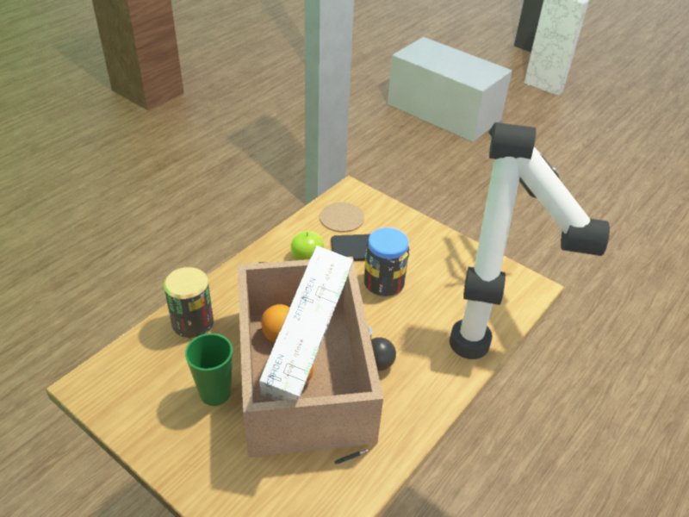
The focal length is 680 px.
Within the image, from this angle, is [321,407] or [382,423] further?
[382,423]

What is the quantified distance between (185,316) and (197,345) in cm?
10.2

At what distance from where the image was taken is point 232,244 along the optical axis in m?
2.561

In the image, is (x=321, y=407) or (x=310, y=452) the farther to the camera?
(x=310, y=452)

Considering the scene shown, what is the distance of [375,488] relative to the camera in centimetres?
100.3

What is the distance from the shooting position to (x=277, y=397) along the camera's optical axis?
1.023 meters

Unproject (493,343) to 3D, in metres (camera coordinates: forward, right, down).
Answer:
(1.215, 0.266, 0.152)

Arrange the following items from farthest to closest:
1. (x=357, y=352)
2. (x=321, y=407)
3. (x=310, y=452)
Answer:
(x=357, y=352)
(x=310, y=452)
(x=321, y=407)

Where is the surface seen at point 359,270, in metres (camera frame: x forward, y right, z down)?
(1.339, 0.030, 0.023)

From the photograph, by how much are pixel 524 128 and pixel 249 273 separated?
1.669 ft

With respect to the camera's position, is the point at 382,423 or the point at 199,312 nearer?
the point at 382,423

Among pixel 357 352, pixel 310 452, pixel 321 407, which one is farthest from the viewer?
pixel 357 352

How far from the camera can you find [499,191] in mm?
1030

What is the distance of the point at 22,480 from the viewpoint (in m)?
1.842

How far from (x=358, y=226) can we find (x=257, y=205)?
1367 millimetres

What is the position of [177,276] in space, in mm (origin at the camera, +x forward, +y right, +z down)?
(1154, -284, 30)

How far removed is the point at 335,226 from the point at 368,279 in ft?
0.642

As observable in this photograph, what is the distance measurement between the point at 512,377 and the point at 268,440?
4.325ft

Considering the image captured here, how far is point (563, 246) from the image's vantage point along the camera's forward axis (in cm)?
104.4

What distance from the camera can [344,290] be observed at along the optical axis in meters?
1.228

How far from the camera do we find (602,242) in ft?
3.341

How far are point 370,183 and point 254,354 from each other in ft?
5.842

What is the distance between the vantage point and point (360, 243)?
138.4 cm
